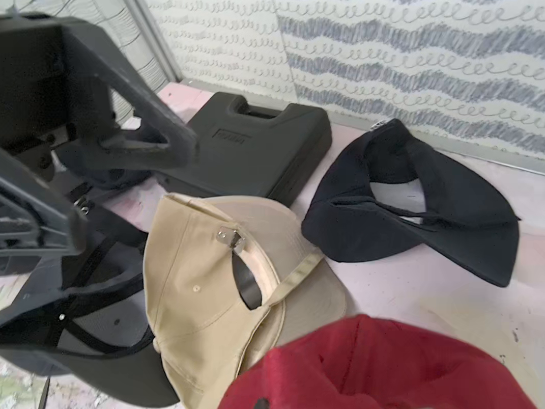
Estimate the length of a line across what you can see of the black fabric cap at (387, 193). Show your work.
Physical size ≈ 20.7 cm
Opposite edges: (320, 183), (513, 213)
Apparent size = sqrt((513 - 320)^2 + (213 - 183)^2) = 195 px
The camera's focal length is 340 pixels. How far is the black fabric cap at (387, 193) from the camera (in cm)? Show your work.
Depth = focal length * physical size / apparent size = 340 * 20.7 / 195 = 36.1 cm
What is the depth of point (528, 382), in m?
0.289
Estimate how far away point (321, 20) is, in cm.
48.8
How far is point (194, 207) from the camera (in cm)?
37.0
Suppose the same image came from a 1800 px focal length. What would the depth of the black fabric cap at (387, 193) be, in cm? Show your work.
Depth = focal length * physical size / apparent size = 1800 * 20.7 / 195 = 191.1 cm
